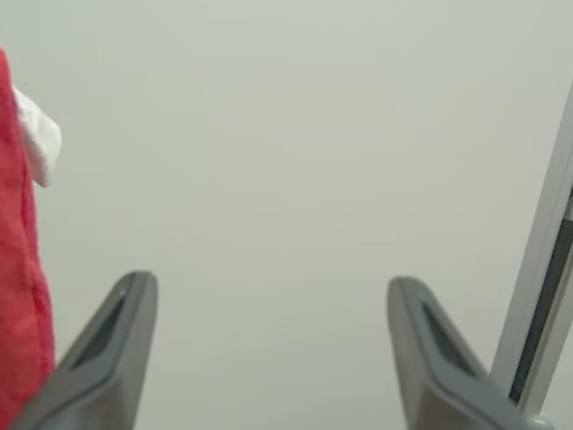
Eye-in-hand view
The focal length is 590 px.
The spot at (80, 257) — depth? Answer in a sentence.
Answer:
It's roughly 76.1 centimeters from the lens.
What distance separates the spot at (102, 21) from the camera? Answer in a sentence.
Answer:
The camera is 68.8 centimeters from the spot at (102, 21).
From where the camera is, is the spot at (117, 219) the more distant one compared to the spot at (24, 360)?
Answer:
Yep
